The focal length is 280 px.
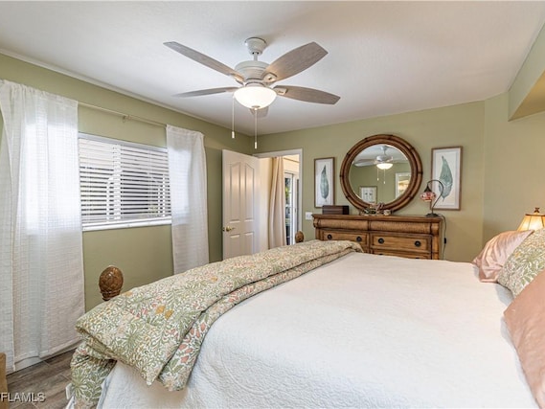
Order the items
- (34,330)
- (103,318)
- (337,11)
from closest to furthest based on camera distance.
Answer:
(103,318)
(337,11)
(34,330)

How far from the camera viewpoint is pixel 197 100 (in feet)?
9.99

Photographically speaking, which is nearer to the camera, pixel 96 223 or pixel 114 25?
pixel 114 25

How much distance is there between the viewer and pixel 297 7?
1.57m

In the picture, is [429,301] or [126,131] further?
[126,131]

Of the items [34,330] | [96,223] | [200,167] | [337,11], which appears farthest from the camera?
[200,167]

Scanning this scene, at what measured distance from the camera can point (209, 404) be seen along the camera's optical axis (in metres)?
1.03

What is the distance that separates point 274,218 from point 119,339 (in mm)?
4631

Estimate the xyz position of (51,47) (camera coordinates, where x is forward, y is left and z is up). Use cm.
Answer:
(208, 159, 113)

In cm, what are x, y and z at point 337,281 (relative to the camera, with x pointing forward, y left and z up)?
(161, -38, -45)

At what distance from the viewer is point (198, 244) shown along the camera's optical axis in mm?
3456

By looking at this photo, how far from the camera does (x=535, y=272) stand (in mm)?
1133

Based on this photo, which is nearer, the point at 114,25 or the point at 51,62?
the point at 114,25

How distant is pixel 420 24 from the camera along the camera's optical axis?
1.68 meters

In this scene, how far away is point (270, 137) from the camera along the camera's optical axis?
4533mm

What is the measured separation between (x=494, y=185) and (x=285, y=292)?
8.99 ft

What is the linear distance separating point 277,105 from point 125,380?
284 cm

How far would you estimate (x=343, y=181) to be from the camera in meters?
3.79

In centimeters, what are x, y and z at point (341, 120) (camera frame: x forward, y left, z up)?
(372, -94, 114)

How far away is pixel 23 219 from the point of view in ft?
7.18

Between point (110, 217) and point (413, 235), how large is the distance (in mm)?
3143

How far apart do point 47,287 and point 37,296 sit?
0.32ft

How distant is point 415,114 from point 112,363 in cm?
364
